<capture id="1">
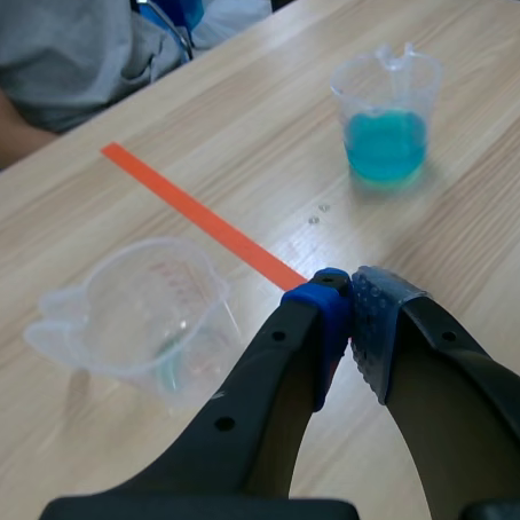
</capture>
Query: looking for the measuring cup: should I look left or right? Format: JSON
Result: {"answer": "left"}
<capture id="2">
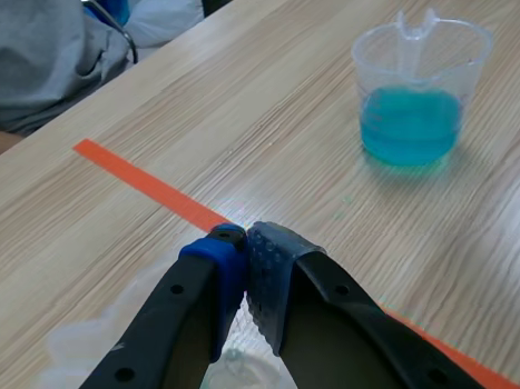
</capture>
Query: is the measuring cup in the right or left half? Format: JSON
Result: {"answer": "right"}
